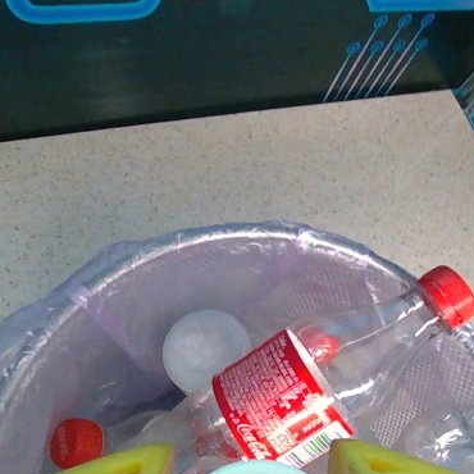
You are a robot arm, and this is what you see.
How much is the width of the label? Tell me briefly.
roughly 2.0 inches
